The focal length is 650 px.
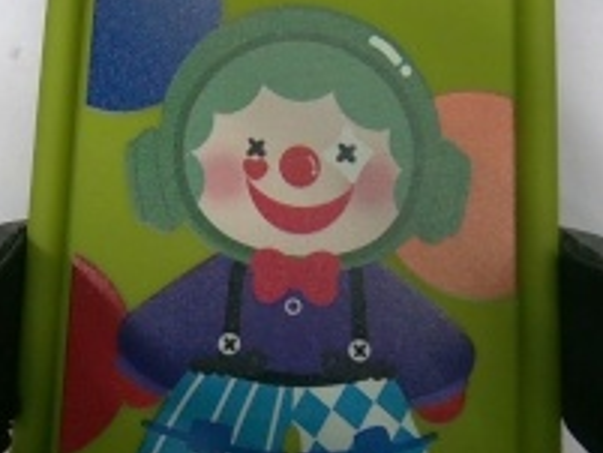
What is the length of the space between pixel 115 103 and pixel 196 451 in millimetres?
44

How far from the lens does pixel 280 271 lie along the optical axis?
0.080m

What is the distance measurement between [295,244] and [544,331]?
0.102 feet

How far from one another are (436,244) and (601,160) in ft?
0.226

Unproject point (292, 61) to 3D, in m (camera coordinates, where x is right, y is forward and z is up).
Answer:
(-0.001, 0.084, 0.021)

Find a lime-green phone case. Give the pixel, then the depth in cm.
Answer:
(304, 223), 8.1 cm

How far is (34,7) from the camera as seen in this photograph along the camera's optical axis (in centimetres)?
12.7

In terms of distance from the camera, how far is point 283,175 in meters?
0.082

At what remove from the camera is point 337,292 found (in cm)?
8.0

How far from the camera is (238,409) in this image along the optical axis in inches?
3.05

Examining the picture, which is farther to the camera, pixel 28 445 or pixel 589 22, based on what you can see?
pixel 589 22

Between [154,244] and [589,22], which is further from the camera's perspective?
[589,22]

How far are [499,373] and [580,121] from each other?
0.074 meters

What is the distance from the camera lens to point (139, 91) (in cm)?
8.1

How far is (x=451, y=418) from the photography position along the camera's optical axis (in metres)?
0.080

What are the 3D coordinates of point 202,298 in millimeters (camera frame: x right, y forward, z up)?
(-12, 79, -9)

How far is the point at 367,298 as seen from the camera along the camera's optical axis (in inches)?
3.18
